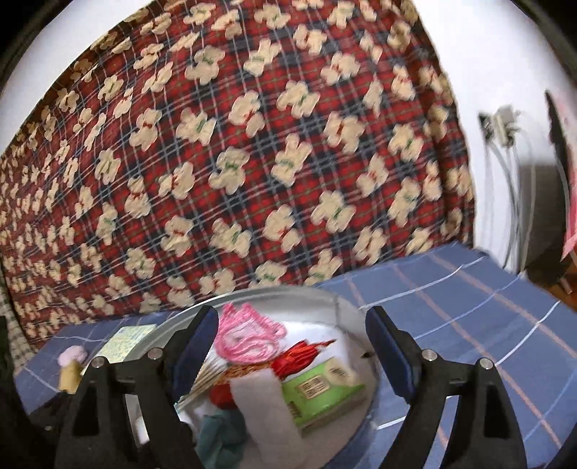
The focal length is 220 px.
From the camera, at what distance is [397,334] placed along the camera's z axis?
0.083 meters

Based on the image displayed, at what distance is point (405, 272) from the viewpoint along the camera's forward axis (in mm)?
359

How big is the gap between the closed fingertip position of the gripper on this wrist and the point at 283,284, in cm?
29.2

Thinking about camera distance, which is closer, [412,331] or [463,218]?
[412,331]

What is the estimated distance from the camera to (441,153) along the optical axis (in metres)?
0.340

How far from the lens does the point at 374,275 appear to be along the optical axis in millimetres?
380

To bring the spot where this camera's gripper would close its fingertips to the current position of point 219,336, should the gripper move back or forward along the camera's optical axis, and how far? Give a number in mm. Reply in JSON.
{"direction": "forward", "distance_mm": 41}

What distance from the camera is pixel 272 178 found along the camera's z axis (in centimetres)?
36.0

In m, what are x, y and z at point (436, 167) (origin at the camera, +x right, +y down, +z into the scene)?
(0.300, -0.166, 0.363)

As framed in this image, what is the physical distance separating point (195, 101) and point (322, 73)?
22.9 centimetres

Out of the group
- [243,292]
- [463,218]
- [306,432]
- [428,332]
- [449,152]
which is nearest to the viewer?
[306,432]

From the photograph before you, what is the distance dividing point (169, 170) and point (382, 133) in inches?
15.14

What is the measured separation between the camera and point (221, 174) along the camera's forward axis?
0.343m

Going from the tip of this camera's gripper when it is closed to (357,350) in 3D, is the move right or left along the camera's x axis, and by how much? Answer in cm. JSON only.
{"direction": "right", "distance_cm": 7.0}

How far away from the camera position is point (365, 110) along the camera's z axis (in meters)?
0.314

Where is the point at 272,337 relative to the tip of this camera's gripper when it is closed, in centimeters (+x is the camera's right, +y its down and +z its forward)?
(-1.6, 3.6, 4.1)

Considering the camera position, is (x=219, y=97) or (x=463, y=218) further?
(x=463, y=218)

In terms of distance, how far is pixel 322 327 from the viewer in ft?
0.872

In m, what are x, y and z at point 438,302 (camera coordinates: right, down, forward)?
(0.207, 0.075, 0.255)

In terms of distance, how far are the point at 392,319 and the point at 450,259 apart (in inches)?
7.87

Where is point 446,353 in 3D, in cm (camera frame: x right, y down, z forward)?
(16.5, 11.2, 17.3)

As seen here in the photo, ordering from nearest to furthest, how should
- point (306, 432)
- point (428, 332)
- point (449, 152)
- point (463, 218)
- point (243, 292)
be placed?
point (306, 432)
point (428, 332)
point (243, 292)
point (449, 152)
point (463, 218)

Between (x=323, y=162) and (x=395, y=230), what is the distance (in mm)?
190

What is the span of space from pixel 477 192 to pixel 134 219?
75.9cm

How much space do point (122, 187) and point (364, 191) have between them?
44.8 cm

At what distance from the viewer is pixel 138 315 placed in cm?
41.0

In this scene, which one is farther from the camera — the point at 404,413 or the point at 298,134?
the point at 298,134
